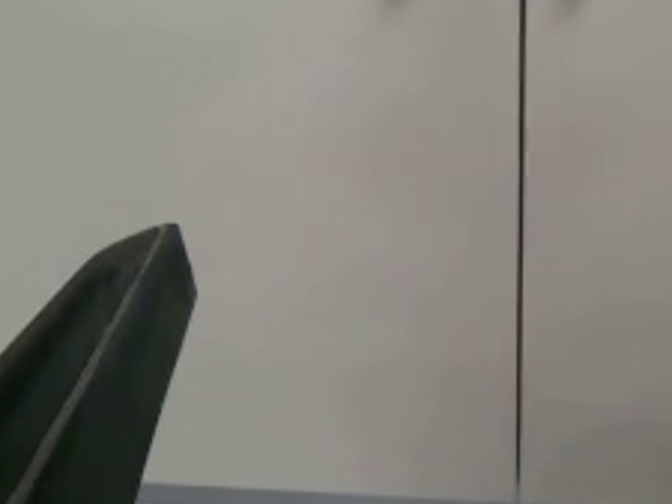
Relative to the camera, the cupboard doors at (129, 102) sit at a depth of 478 mm.
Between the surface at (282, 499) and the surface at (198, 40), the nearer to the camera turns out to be the surface at (198, 40).
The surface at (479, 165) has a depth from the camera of 447 mm.
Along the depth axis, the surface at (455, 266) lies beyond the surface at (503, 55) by 100 mm.
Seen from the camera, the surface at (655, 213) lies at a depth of 436 mm.
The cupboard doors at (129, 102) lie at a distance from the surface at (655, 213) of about 249 mm.
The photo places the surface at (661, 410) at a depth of 543 mm.
